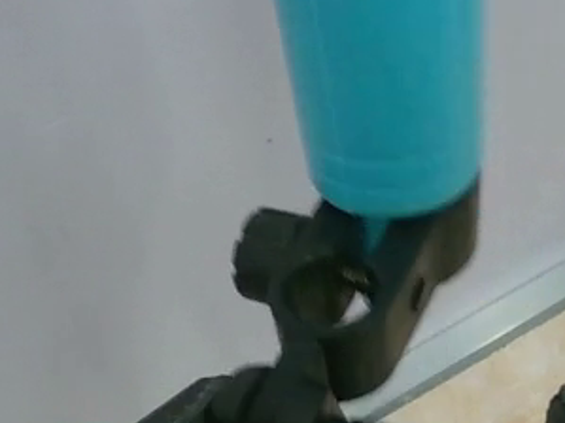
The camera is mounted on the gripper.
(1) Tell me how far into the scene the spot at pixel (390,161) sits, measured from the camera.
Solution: 0.120 m
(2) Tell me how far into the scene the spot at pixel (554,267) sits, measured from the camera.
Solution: 0.479 m
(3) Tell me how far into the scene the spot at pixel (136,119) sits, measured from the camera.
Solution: 0.285 m
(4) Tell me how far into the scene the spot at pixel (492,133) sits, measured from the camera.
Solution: 0.379 m
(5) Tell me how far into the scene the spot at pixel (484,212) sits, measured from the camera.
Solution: 0.423 m
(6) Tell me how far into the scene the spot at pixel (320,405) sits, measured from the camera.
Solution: 0.119 m
